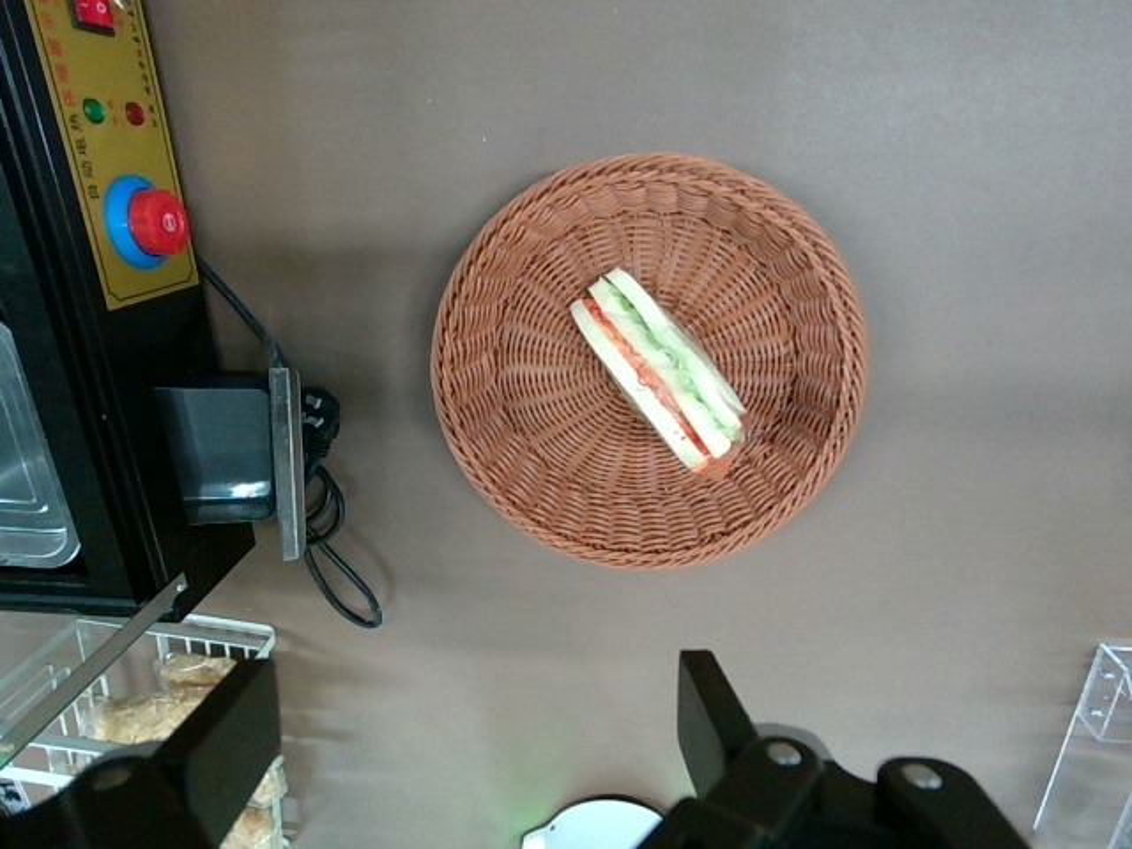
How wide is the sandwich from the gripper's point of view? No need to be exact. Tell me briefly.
Around 51 millimetres across.
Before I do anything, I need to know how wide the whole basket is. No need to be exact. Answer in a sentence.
It measures about 288 millimetres.
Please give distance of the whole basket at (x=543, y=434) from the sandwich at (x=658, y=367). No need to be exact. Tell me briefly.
Around 143 millimetres.
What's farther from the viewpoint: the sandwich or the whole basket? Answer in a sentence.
The whole basket, it's more distant.
